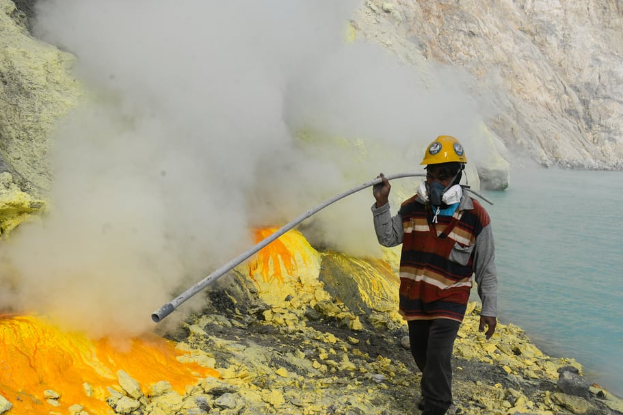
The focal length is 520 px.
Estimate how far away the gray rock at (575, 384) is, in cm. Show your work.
Endpoints: (557, 380), (589, 389)
Real size: about 26.1 cm
Apparent size = sqrt((589 - 557)^2 + (389 - 380)^2) = 33 px
Depth = focal length * real size / apparent size = 520 * 26.1 / 33 = 411.3 cm
